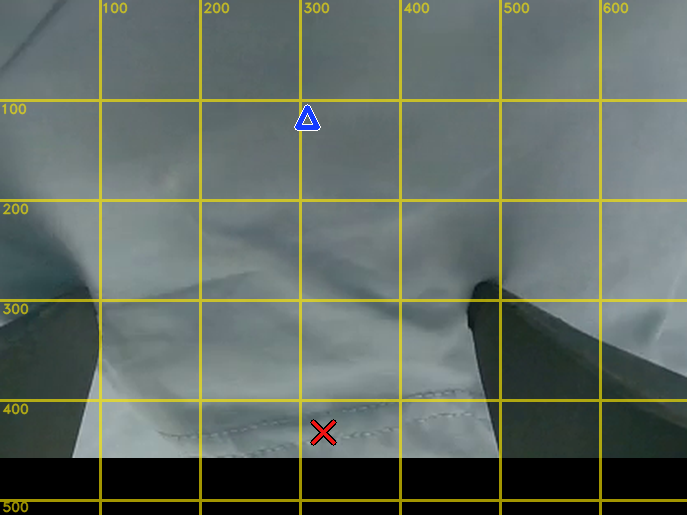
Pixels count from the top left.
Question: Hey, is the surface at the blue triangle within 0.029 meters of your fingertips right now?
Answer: nope

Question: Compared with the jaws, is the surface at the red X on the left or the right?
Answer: For the surface at the red X, it's right.

